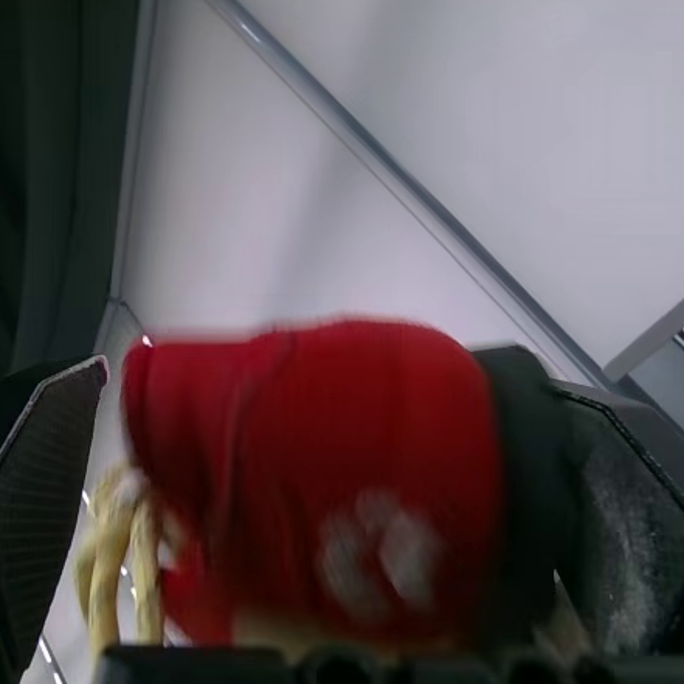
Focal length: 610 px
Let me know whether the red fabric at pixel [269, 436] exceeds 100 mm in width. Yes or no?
no

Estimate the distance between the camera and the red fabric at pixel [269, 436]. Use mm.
83 mm

